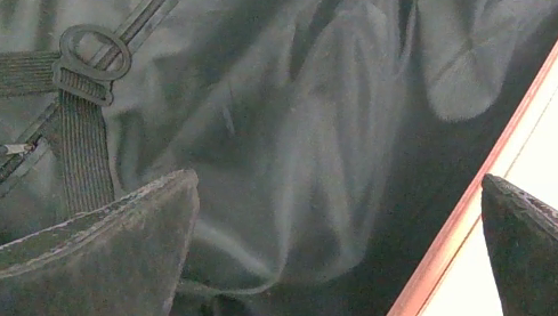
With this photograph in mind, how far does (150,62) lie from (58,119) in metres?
0.058

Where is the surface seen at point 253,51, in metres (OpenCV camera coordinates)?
(-0.015, -0.066, 0.307)

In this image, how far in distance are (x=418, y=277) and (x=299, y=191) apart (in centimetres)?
9.7

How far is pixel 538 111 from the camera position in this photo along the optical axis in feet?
0.765

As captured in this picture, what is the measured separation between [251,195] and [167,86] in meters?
0.081

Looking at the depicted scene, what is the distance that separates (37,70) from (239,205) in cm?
13.4

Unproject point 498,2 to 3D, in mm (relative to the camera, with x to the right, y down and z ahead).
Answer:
(134, -95, 280)

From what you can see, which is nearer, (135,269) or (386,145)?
(135,269)

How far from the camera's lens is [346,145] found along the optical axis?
1.002 ft

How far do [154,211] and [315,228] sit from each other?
0.596ft

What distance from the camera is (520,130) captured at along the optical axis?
0.233 metres

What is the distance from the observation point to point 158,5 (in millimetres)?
303

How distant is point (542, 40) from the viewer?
258 millimetres

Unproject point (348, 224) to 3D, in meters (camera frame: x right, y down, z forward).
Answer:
(0.042, 0.039, 0.295)

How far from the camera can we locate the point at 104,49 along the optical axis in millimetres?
298

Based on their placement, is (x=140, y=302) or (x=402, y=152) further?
(x=402, y=152)

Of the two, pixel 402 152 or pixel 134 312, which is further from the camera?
pixel 402 152

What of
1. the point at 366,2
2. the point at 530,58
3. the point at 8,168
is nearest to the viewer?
the point at 530,58

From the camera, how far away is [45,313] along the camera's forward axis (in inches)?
3.38

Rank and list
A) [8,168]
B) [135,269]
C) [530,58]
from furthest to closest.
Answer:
[8,168] → [530,58] → [135,269]

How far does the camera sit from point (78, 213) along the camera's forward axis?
0.282 metres

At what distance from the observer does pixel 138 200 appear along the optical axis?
120 millimetres

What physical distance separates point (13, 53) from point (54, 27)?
0.025 m
